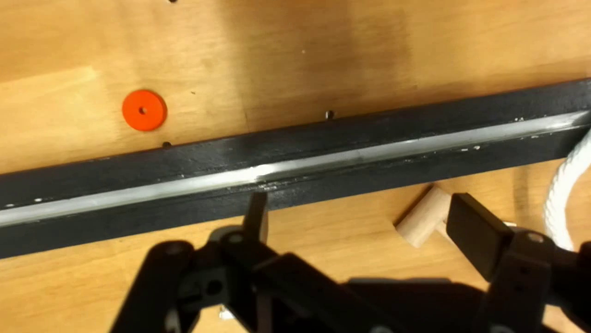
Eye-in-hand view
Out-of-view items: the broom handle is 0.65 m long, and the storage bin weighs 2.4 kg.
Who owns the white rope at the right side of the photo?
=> The photo can't tell that.
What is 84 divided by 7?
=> It is 12.
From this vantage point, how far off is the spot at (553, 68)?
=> 34.3 cm
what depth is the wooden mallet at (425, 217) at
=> 34.9 cm
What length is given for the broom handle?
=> 0.65 m
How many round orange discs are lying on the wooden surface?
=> There is one round orange disc.
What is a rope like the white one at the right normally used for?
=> A rope is normally used for tying, pulling or securing things.
